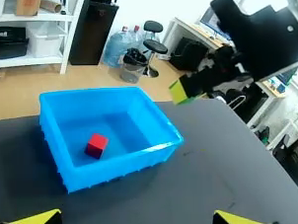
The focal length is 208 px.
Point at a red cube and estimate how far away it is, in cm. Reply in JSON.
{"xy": [96, 145], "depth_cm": 34.7}
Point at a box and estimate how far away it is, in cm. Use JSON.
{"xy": [69, 115], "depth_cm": 38.9}
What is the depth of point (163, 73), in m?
2.591
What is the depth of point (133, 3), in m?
1.972
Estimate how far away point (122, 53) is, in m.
2.078
